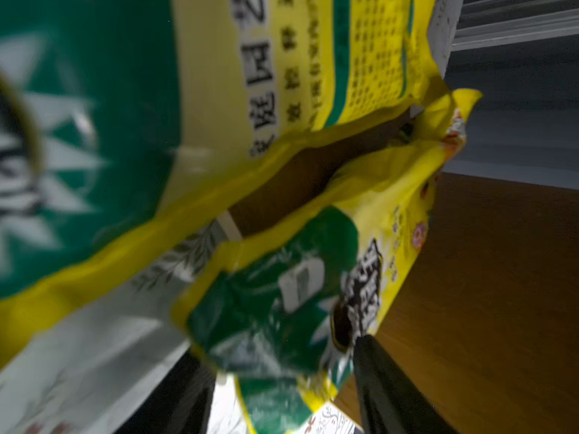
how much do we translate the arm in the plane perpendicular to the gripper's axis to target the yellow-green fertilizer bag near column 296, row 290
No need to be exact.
right by 0 centimeters, up by 4 centimeters
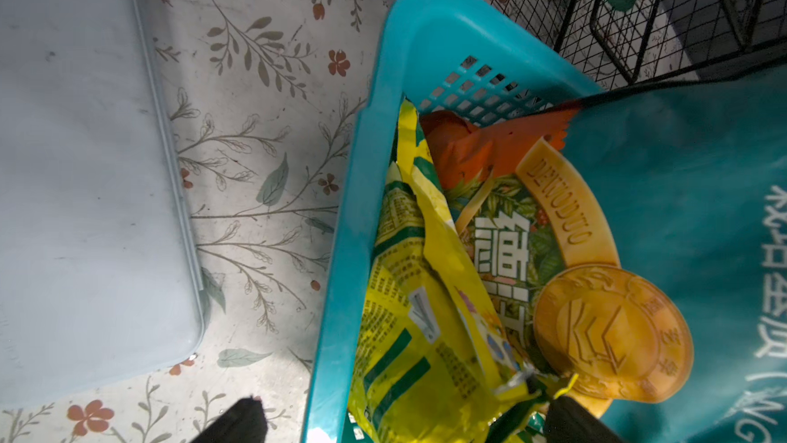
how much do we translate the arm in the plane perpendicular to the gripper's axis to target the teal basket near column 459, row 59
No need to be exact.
right by 3 centimeters, up by 10 centimeters
